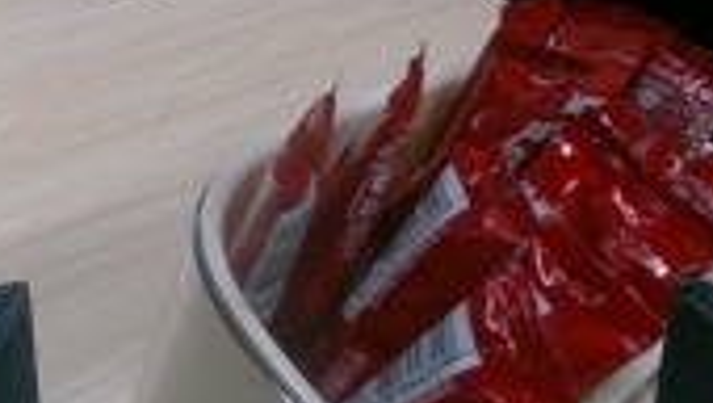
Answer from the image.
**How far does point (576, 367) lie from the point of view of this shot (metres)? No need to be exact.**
Approximately 0.15 metres.

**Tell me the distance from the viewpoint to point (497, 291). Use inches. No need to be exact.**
6 inches.

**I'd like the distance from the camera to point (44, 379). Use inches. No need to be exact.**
11 inches, roughly.

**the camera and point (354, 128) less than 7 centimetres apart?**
no

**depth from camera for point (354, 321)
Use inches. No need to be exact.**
That's 7 inches.

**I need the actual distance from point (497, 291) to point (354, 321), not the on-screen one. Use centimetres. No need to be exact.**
Around 4 centimetres, point to point.

